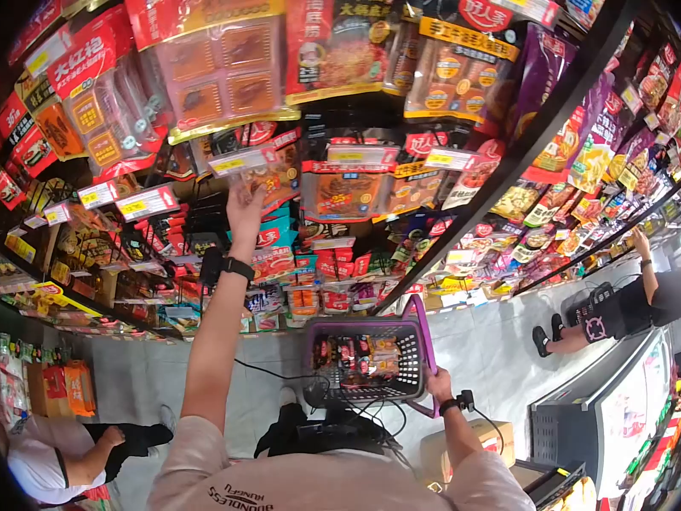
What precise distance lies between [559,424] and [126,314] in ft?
8.70

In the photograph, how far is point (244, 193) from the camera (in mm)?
500

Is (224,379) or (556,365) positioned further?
(556,365)

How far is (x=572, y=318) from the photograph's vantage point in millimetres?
1619

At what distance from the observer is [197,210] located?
63.9cm

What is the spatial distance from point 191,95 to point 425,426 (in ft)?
6.18

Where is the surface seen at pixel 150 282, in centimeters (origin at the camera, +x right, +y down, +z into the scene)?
(-75.3, 10.3, 83.5)

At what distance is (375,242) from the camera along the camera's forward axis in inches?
38.72

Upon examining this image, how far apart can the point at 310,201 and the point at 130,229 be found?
0.56 m

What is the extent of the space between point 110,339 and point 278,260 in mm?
1547

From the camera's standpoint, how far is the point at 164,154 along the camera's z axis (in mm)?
530

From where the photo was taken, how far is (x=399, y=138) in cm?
41.7

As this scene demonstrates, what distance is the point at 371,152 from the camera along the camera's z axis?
1.181ft

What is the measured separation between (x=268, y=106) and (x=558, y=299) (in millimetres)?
2760

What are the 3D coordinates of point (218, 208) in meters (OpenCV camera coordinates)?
(-0.328, -0.125, 0.642)

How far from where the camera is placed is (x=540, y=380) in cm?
146.2

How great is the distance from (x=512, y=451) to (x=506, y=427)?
0.711ft

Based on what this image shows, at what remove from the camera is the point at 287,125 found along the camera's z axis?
1.466 ft

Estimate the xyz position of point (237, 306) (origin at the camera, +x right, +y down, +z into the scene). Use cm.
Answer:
(-17.7, 8.6, 41.8)
